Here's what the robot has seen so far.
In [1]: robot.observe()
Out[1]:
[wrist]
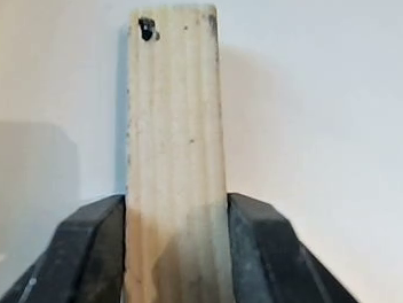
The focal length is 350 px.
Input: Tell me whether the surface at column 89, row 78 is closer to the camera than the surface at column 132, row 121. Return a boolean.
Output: False
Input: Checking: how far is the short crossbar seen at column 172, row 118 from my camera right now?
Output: 10.0 cm.
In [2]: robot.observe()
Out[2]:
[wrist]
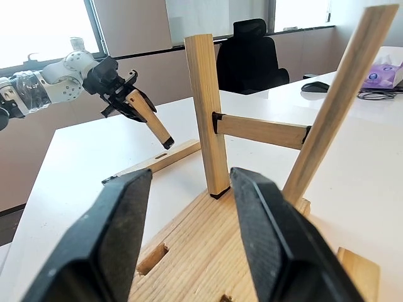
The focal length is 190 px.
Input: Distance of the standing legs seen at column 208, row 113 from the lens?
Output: 23.1 cm.
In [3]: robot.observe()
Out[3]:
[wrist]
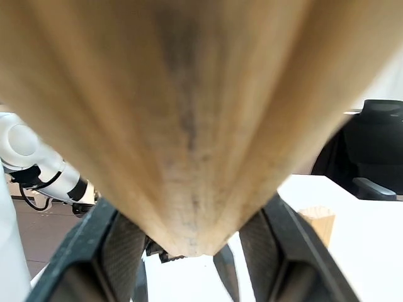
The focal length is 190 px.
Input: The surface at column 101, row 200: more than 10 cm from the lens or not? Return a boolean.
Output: False
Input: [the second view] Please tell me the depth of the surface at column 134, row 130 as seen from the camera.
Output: 61.6 cm.
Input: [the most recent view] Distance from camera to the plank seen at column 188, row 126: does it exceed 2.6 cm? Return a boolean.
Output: True
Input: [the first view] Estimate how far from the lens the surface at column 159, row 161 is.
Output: 9.6 cm.
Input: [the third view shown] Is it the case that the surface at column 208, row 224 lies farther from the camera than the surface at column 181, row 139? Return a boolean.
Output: True
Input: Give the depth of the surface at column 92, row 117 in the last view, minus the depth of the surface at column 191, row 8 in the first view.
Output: -6.7 cm.
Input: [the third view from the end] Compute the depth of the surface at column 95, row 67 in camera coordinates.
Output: 12.2 cm.
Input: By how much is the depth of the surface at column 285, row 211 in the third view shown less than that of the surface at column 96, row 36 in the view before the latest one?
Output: 116.6 cm.
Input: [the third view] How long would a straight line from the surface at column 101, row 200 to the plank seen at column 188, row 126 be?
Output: 4.7 cm.
